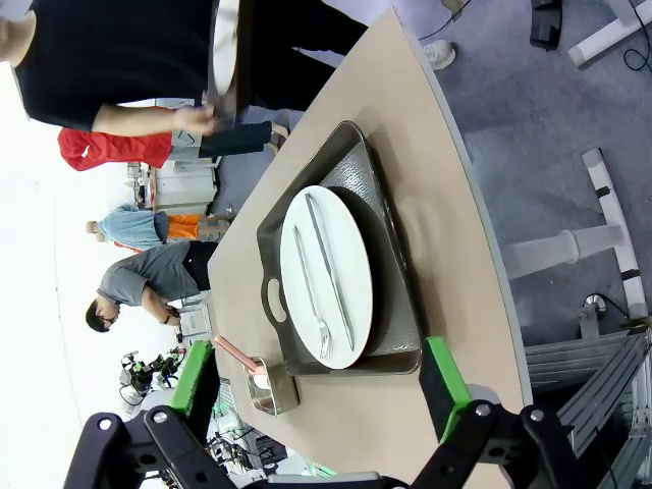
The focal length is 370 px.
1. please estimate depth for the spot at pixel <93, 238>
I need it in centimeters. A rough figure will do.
371
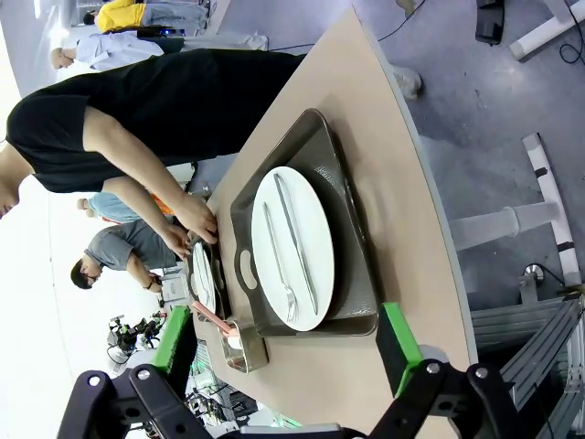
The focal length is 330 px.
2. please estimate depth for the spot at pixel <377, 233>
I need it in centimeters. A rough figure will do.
37
